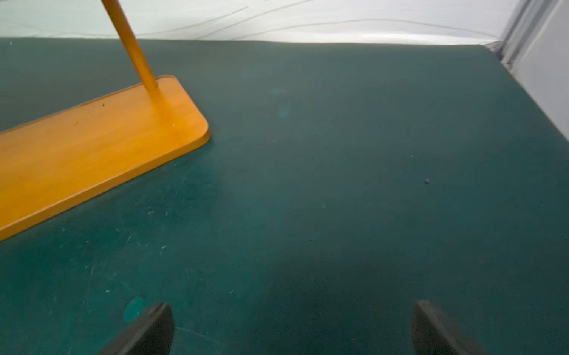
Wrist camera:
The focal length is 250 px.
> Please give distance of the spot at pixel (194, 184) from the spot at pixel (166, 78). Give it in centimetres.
17.9
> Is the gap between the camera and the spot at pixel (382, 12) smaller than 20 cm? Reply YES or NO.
NO
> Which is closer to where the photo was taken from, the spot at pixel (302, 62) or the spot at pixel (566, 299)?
spot at pixel (566, 299)
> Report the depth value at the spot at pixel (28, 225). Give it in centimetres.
21.0
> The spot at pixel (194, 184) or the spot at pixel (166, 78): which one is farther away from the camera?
spot at pixel (166, 78)
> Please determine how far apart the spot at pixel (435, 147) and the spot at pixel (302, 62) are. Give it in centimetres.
22.0
